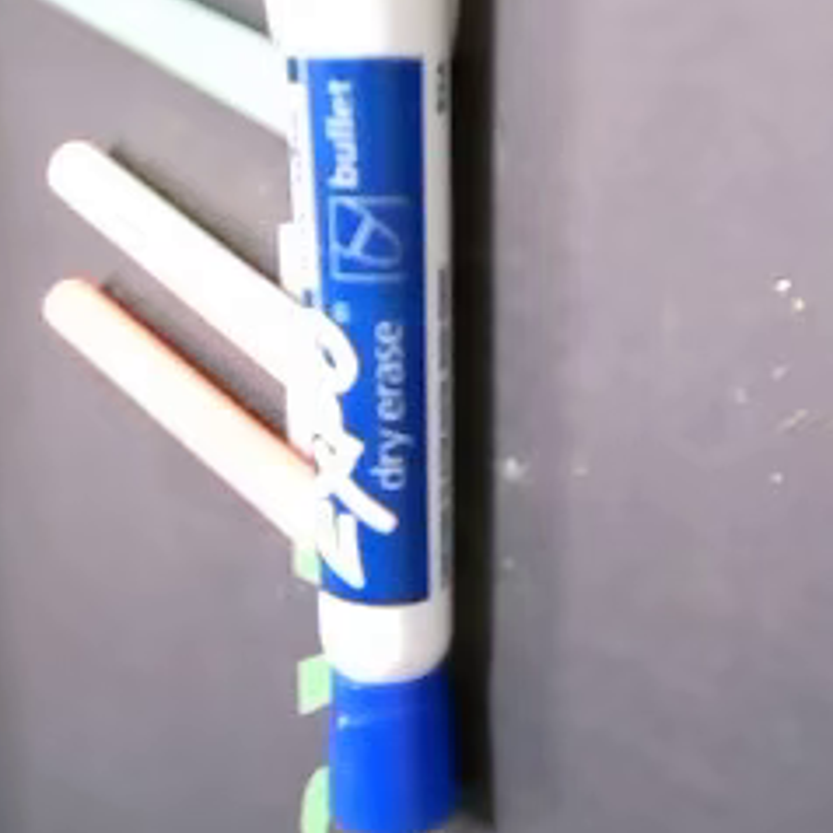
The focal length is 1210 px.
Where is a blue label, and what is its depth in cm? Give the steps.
Pixel: (365, 106)
Endpoints: (358, 62), (373, 600)
Size in pixels = √((373 - 358)² + (600 - 62)²) = 538 px
Physical size ≈ 6.2 cm
Distance from the camera = focal length × physical size / size in pixels = 1210 × 6.2 / 538 = 13.9 cm
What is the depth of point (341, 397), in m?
0.14
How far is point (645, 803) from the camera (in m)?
0.15
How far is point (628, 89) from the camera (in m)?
0.12
